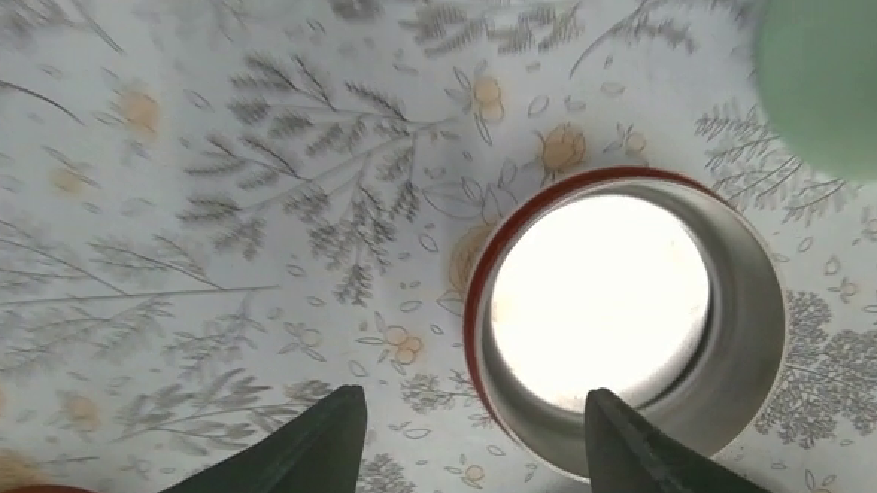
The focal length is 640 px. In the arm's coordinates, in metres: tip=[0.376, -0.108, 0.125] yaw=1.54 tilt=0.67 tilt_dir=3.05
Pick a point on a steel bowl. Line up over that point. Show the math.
Steel bowl: pixel (624, 301)
Spot straight below the gripper: (467, 325)
Error right in the picture ≈ 0.068 m
Error up in the picture ≈ -0.001 m
Picture right, in the arm's axes = (cos(yaw), sin(yaw)) = (cos(1.54), sin(1.54)) = (0.031, 1.000)
Picture up, in the arm's axes = (-sin(yaw), cos(yaw)) = (-1.000, 0.031)
Move = error right × picture right + error up × picture up = 0.068 × (0.031, 1.000) + (-0.001) × (-1.000, 0.031) = (0.003, 0.068) m
Target = tip + move = (0.376, -0.108) + (0.003, 0.068) = (0.379, -0.040) m
Distance to move = √(0.003² + 0.068²) = 0.068 m
Lined up before the move (within 0.02 m)? 0.068 ≥ 0.02, so no
